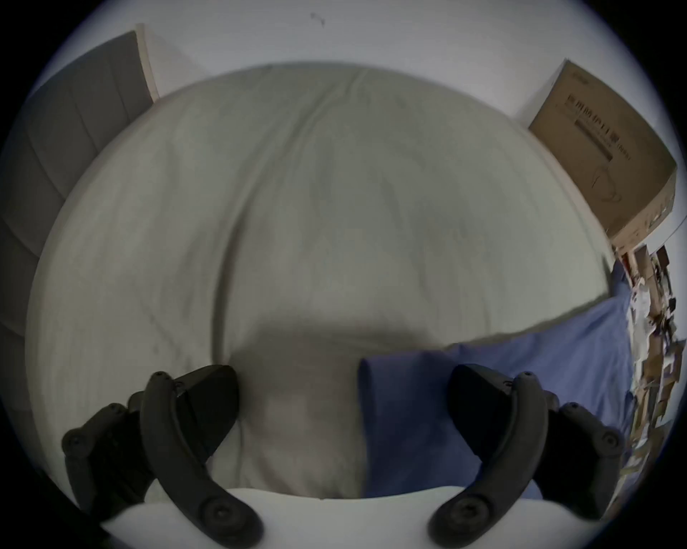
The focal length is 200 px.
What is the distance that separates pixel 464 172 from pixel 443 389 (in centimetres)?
17.1

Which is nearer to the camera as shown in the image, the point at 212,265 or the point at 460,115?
the point at 212,265

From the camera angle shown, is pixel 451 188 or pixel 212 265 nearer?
pixel 212 265

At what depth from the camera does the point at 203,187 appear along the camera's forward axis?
0.362 ft

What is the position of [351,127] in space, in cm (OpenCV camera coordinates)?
(0.7, -13.8, 15.7)

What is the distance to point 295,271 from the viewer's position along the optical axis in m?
0.091

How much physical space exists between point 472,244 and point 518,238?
5.8cm

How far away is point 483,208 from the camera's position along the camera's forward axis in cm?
12.6

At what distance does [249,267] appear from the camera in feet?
0.291

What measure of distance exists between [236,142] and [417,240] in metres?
0.167

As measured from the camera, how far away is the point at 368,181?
0.121 m

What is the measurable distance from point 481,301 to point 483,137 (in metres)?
0.277

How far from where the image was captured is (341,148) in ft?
0.451

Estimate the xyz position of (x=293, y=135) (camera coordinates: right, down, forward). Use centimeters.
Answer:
(-4.3, -11.9, 14.3)

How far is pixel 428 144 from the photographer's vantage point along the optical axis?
0.522ft

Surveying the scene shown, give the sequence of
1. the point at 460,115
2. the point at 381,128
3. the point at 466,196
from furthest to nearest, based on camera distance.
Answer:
the point at 460,115 > the point at 381,128 > the point at 466,196

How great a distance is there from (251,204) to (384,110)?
205 mm

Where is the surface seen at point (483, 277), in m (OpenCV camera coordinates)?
(0.080, 0.001, 0.100)

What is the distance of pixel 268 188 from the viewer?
112 millimetres

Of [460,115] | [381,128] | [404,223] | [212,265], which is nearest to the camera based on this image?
[212,265]

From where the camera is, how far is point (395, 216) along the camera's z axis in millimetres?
110

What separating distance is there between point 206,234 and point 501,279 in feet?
0.566

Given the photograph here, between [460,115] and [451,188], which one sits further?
[460,115]
